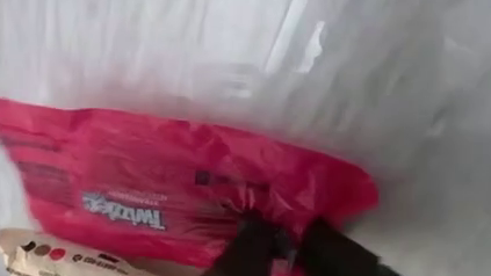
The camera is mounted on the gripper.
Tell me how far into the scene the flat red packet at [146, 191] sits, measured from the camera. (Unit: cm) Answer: It's about 9.4 cm away.
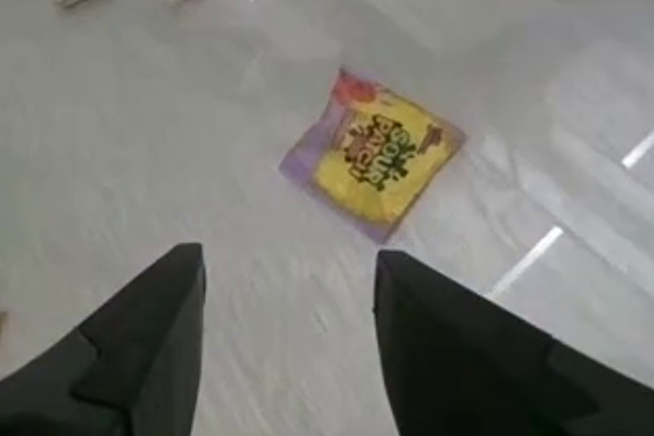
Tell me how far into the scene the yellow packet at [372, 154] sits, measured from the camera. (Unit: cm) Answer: It's about 37.7 cm away.
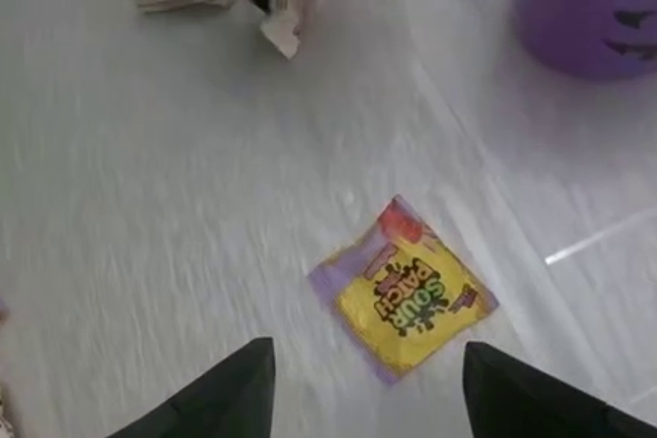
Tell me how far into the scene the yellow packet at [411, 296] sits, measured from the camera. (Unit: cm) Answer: It's about 26.8 cm away.
